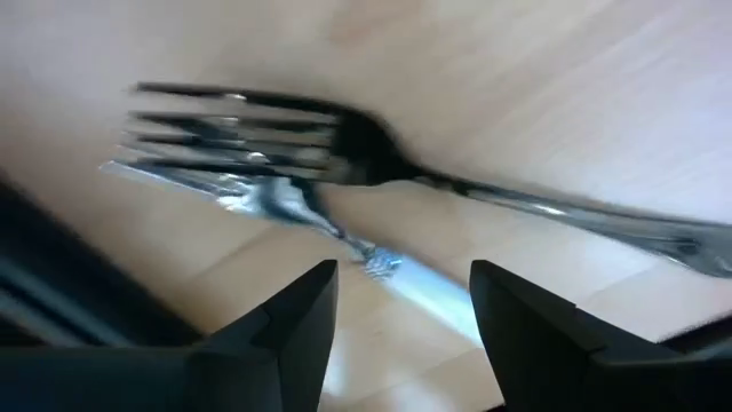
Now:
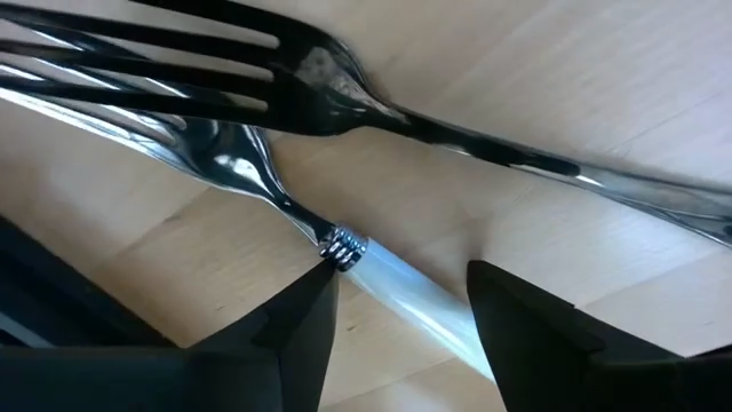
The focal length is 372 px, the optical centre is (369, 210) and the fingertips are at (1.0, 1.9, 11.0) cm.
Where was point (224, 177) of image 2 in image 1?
[286, 218]
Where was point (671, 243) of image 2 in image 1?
[624, 259]
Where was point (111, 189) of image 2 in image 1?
[192, 230]
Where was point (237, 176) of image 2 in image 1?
[297, 217]
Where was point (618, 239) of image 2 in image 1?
[584, 257]
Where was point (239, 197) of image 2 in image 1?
[297, 232]
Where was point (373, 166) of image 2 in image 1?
[404, 207]
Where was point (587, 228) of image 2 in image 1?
[561, 249]
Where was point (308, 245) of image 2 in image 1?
[354, 264]
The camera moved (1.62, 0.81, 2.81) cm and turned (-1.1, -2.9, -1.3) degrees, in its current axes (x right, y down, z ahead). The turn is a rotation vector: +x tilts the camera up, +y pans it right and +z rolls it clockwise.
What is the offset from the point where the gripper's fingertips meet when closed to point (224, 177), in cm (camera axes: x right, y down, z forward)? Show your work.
Match in image 1: (286, 218)
Lens distortion: small
Corrected for the turn = (286, 218) rotated by (1.1, 2.9, 1.3) degrees = (305, 209)
Disparity in x = 305 - 224 = 81 px
Pixels from centre = 305 - 369 = -64 px
Depth = (focal length * move right - pixels from centre * move ahead) / disparity = (372 * 1.62 - (-64) * 2.81) / 81 = (602.64 - (-179.84)) / 81 = 782.48 / 81 = 9.7 cm
Right of the camera = (x - centre x) * depth / focal length = (224 - 369) * 9.7 / 372 = -3.8 cm
Down from the camera = (y - centre y) * depth / focal length = (177 - 210) * 9.7 / 372 = -0.9 cm
Offset = (right, down, depth) - fingertips = (-3.8, -0.9, 9.7) - (1.0, 1.9, 11.0) = (-4.8, -2.8, -1.3) cm
Would the fingertips close on that exact spot? no
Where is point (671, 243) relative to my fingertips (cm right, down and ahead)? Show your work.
Match in image 1: (624, 259)
Lens distortion: small
Corrected for the turn = (624, 259) rotated by (1.1, 2.9, 1.3) degrees = (651, 260)
Disparity in x = 651 - 671 = -20 px
Pixels from centre = 651 - 369 = 282 px
Depth = (focal length * move right - pixels from centre * move ahead) / disparity = (372 * 1.62 - 282 * 2.81) / (-20) = (602.64 - 792.42) / (-20) = -189.78 / (-20) = 9.5 cm
Right of the camera = (x - centre x) * depth / focal length = (671 - 369) * 9.5 / 372 = 7.7 cm
Down from the camera = (y - centre y) * depth / focal length = (243 - 210) * 9.5 / 372 = 0.8 cm
Offset = (right, down, depth) - fingertips = (7.7, 0.8, 9.5) - (1.0, 1.9, 11.0) = (6.7, -1.1, -1.5) cm
Would the fingertips close on that exact spot? no
